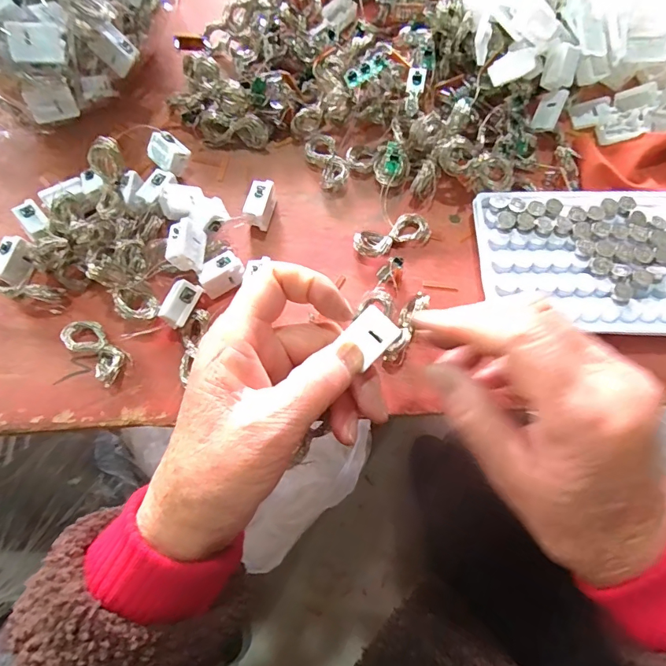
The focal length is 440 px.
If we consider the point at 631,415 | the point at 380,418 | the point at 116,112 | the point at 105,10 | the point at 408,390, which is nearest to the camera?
the point at 631,415

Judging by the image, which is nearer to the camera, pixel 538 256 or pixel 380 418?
pixel 380 418

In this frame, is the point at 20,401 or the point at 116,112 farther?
the point at 116,112

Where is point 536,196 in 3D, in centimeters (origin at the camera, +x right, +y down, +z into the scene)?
(12.9, -8.6, 28.0)

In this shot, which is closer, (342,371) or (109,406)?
(342,371)

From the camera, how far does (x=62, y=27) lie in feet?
0.912

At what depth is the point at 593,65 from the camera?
12.11 inches

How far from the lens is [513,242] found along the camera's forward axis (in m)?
0.273

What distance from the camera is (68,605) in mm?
173

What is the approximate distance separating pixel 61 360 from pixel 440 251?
24.4cm

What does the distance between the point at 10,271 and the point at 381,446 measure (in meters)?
0.604

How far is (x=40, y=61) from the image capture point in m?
0.265

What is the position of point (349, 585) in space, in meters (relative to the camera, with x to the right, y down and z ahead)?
(0.025, 0.389, 0.682)

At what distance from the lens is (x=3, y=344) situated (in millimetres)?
268

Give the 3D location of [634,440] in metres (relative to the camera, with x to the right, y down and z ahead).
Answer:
(0.103, 0.037, 0.151)

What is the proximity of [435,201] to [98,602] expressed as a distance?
11.17 inches

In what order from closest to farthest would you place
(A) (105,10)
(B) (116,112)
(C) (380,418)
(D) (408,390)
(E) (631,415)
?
1. (E) (631,415)
2. (C) (380,418)
3. (D) (408,390)
4. (A) (105,10)
5. (B) (116,112)

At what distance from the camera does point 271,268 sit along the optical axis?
0.658ft

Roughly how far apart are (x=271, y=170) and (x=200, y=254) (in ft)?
0.293

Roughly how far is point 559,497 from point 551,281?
5.54 inches

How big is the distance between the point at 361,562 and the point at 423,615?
40.2 centimetres

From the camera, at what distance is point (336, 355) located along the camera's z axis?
0.618 ft

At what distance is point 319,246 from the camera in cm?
29.0
